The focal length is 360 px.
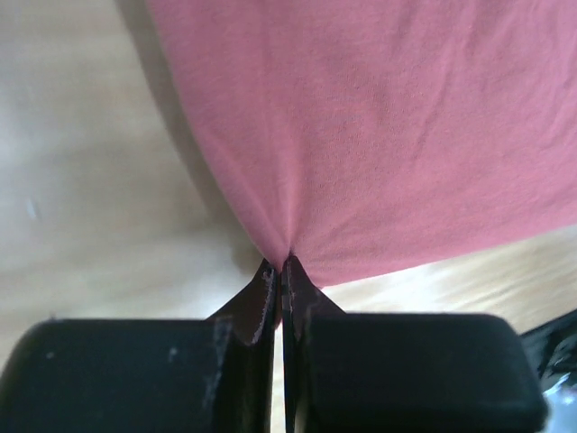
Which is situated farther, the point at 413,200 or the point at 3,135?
the point at 413,200

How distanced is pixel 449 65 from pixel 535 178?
9.6 cm

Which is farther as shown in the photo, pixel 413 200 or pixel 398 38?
pixel 413 200

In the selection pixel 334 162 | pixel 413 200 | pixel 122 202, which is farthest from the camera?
pixel 413 200

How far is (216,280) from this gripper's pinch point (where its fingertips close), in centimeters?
2.9

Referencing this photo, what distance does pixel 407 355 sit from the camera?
3.2 centimetres

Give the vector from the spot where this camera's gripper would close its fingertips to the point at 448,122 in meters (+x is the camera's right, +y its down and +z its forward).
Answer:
(0.074, -0.061, 0.007)

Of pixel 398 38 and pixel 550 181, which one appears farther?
pixel 550 181

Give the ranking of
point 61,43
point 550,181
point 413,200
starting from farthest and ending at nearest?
point 550,181
point 413,200
point 61,43

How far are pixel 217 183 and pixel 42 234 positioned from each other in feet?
0.196

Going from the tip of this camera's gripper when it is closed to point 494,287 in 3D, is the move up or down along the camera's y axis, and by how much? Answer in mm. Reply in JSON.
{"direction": "down", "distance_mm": 29}

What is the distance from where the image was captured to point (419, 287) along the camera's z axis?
208mm

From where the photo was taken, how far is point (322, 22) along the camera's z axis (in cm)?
11.8

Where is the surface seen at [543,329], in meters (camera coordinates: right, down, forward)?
(0.219, 0.096, 0.302)

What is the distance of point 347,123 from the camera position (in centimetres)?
13.8

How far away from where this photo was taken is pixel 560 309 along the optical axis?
30.0 cm

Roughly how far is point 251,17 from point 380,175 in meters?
0.080

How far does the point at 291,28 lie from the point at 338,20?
1.7 cm

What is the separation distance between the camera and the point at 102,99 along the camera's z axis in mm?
105

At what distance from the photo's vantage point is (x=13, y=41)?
0.091 metres

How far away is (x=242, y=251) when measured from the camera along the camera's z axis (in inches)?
5.85

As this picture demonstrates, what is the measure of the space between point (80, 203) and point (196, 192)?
38 mm

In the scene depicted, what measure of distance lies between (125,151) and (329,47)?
77mm

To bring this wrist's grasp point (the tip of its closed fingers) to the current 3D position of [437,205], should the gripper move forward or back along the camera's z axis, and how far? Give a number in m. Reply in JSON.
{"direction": "forward", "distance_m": 0.026}

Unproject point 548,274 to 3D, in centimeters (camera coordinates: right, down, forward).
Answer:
(19.5, 4.2, 26.3)

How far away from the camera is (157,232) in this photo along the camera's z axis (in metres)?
0.131

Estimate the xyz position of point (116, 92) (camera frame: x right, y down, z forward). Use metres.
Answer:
(-0.052, -0.038, 0.105)
